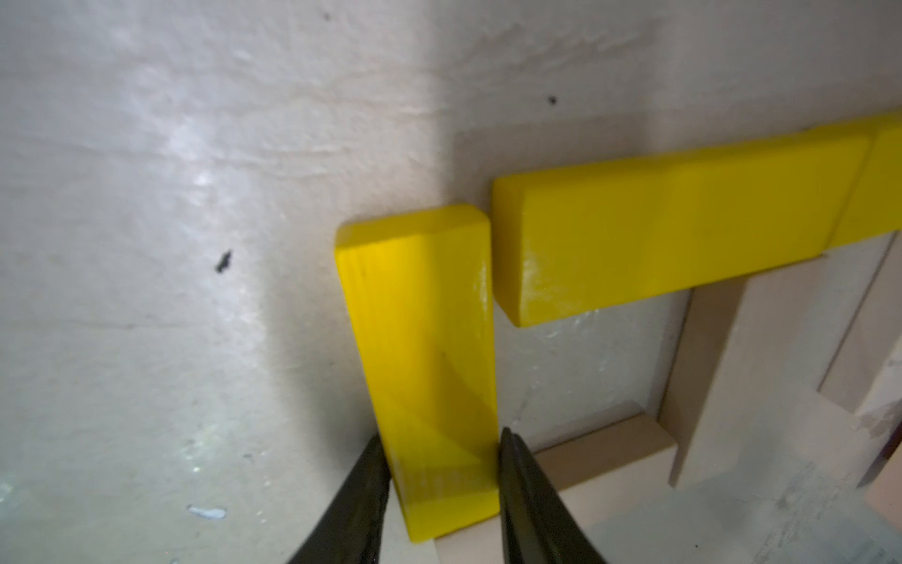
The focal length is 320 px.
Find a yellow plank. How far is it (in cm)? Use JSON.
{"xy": [424, 341], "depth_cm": 6.8}
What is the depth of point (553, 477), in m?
0.107
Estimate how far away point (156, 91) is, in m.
0.052
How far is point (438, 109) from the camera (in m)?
0.063
